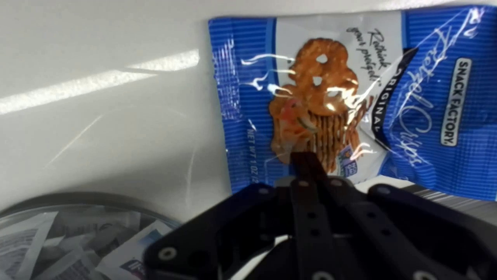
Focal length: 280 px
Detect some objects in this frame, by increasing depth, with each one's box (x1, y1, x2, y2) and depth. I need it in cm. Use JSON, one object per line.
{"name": "white paper packet", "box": [0, 212, 57, 280], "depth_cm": 16.4}
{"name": "white paper packet", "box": [50, 208, 141, 237], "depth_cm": 17.8}
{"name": "blue pretzel snack bag", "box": [209, 5, 497, 200], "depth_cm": 17.9}

